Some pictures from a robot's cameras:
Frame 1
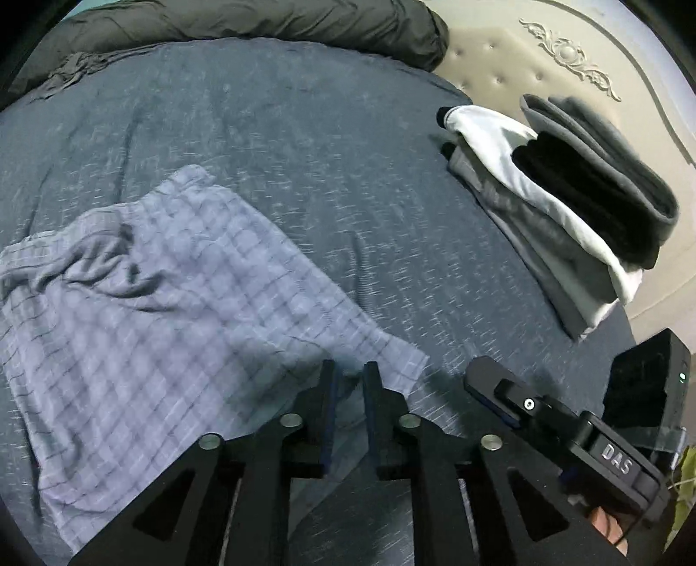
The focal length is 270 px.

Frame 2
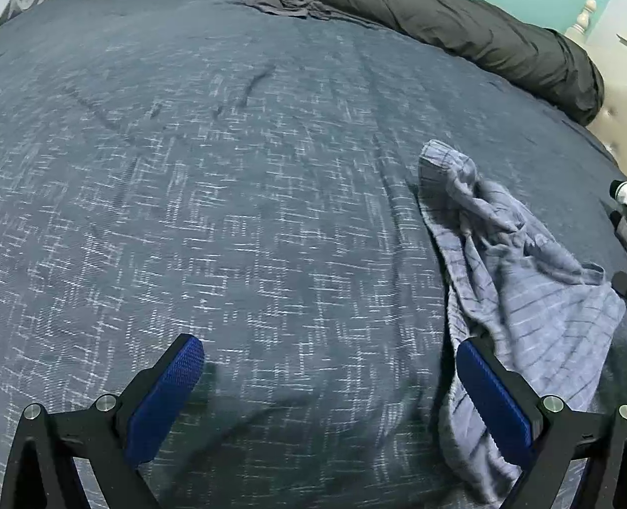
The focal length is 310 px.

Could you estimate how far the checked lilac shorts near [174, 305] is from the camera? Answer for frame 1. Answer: Approximately 5.3 in
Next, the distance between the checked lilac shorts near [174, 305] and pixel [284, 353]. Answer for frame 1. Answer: Approximately 2.9 in
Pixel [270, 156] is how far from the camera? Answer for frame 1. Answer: Approximately 9.0 in
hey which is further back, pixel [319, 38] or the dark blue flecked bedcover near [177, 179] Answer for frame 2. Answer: Pixel [319, 38]
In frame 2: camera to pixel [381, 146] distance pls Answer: Approximately 10.7 in
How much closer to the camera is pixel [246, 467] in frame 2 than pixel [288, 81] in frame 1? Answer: 8.7 in
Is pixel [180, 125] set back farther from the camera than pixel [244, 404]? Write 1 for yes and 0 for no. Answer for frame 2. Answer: 1
